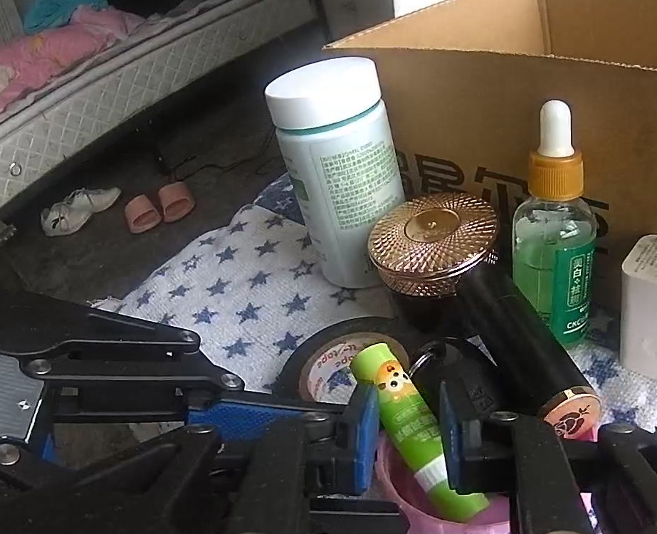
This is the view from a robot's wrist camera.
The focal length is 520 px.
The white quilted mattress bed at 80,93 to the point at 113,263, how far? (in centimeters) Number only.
59.0
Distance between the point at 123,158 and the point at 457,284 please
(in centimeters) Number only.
185.1
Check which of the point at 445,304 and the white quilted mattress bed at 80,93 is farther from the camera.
white quilted mattress bed at 80,93
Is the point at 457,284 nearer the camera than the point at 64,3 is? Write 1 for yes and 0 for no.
1
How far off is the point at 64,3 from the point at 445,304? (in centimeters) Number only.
236.7
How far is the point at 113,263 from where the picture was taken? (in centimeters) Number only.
142.2
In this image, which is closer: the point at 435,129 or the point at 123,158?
point at 435,129
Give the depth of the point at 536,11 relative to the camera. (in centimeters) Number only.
32.0
